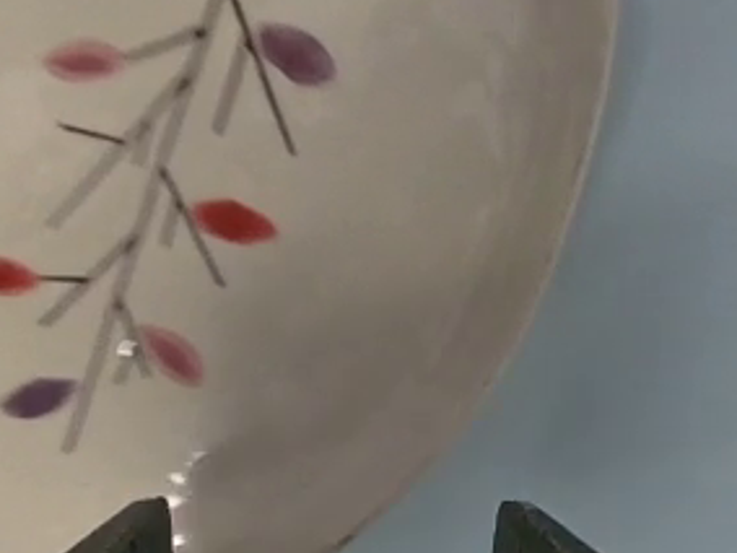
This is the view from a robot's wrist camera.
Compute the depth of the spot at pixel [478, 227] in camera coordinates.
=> 155 mm
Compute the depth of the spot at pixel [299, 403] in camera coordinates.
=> 157 mm
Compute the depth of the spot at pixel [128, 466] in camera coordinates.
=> 160 mm
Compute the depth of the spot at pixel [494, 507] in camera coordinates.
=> 159 mm
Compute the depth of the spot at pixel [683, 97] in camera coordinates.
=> 154 mm
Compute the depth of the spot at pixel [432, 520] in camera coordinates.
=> 160 mm
